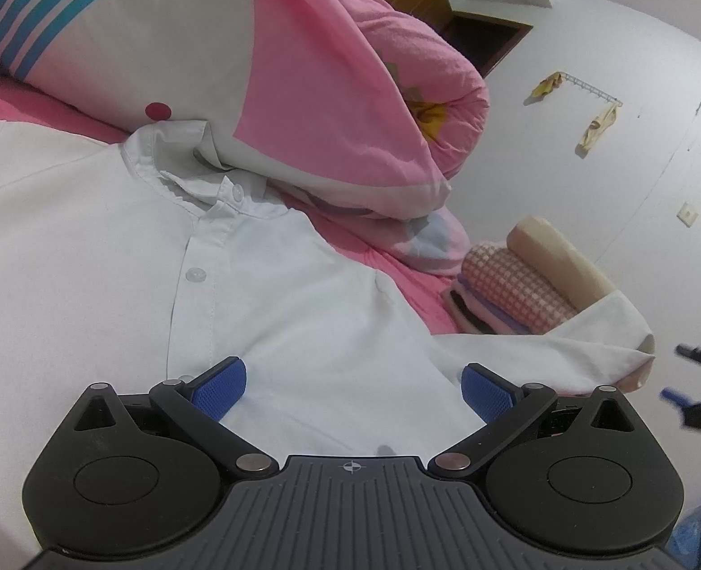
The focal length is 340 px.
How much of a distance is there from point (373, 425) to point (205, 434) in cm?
11.2

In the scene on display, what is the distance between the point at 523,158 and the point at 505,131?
0.686ft

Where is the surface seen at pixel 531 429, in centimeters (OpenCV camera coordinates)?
(4.7, 3.7, 7.2)

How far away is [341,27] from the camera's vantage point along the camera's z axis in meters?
0.200

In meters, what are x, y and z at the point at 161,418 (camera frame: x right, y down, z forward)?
(-0.053, 0.037, 0.078)

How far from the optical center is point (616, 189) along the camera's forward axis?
1.039 meters

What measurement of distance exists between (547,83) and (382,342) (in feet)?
6.031

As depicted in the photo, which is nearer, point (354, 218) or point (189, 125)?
point (189, 125)

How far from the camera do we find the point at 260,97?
224 mm

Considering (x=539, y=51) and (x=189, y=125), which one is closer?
(x=189, y=125)

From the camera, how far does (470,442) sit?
0.067 metres

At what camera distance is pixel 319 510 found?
0.159 feet

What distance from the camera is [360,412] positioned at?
16.7cm

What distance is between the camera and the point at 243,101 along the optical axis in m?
0.221

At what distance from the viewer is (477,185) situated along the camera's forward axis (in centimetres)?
152.0

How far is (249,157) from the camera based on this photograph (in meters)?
0.257

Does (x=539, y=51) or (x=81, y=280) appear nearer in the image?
(x=81, y=280)

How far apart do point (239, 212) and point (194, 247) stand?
6.7 centimetres

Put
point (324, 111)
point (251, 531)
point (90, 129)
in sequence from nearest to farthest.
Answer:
point (251, 531)
point (90, 129)
point (324, 111)

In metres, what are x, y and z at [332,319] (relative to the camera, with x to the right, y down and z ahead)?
(-0.012, 0.023, 0.220)

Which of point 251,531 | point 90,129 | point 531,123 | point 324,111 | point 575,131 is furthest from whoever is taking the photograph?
point 531,123

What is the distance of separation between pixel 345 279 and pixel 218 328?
0.145m

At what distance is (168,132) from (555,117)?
1.720 meters
